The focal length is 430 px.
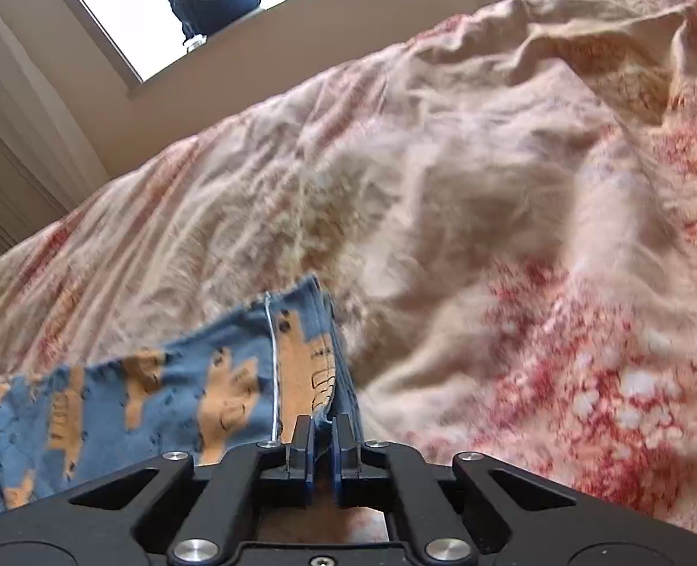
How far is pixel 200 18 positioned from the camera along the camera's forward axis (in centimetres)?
141.6

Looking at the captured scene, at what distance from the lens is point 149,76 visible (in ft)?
4.810

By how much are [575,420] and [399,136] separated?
0.781ft

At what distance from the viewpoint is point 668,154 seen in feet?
0.730

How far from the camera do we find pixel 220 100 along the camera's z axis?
1562 mm

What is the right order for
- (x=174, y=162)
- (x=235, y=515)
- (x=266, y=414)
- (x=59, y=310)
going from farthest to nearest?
(x=174, y=162) → (x=59, y=310) → (x=266, y=414) → (x=235, y=515)

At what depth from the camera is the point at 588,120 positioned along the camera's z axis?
0.780ft

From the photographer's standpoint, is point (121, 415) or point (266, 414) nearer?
point (266, 414)

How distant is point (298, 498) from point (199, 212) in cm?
34.7

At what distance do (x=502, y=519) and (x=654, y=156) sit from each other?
10.79 inches

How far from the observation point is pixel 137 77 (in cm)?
147.1

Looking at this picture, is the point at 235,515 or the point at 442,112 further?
the point at 442,112

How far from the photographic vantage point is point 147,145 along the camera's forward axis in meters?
1.660

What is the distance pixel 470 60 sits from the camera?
1.136 feet

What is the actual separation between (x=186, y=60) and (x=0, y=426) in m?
1.533

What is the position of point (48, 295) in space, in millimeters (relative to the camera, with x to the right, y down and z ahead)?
(-382, 8, 455)

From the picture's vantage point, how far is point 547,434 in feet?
0.506

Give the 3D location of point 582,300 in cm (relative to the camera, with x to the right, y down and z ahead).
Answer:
(10.6, 0.6, 17.6)

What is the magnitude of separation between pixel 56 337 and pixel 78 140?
1.594 m

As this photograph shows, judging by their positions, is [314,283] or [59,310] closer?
[314,283]

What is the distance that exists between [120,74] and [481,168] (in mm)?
1755

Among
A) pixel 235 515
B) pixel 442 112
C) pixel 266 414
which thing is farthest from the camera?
pixel 442 112

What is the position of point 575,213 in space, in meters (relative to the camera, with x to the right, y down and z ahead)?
(0.125, -0.040, 0.212)
